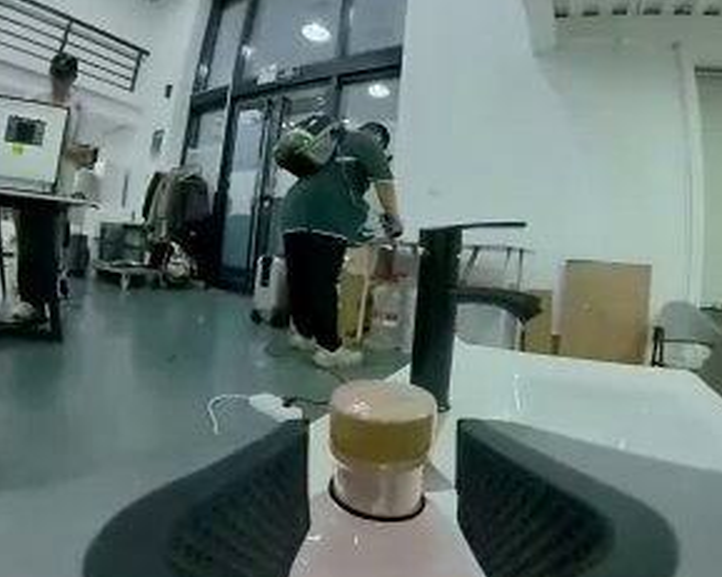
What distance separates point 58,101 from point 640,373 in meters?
2.898

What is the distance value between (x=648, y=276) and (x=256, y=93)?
4.316 meters

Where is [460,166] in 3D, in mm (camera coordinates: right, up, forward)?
(776, 944, 2751)

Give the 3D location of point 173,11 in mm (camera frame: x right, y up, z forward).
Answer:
(-2951, 4185, 4555)

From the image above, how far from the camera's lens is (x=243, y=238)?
4.220m

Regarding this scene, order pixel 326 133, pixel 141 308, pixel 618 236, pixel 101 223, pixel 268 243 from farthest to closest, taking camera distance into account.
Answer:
pixel 101 223, pixel 268 243, pixel 141 308, pixel 618 236, pixel 326 133

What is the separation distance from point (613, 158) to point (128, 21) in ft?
21.886

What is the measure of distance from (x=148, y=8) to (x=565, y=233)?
6773mm

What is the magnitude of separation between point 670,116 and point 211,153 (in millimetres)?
4813

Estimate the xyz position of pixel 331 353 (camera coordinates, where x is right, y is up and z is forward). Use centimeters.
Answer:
(-16.3, -35.5, 204.7)

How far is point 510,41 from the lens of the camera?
2.472 m

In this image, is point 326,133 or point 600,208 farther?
point 600,208

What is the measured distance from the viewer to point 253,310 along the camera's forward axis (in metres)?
2.875

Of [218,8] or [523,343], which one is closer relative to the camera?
[523,343]

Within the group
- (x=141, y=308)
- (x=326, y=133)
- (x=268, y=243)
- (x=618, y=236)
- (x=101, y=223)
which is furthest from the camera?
(x=101, y=223)

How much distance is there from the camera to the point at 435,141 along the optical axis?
2829 millimetres

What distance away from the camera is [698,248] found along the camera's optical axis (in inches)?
77.75

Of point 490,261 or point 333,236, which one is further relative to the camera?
point 490,261

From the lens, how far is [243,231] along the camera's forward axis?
4216 mm

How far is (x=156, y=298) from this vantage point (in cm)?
336.8

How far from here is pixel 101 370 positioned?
57.35 inches

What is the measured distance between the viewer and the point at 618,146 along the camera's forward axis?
2.197m

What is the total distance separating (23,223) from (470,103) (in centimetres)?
324.3
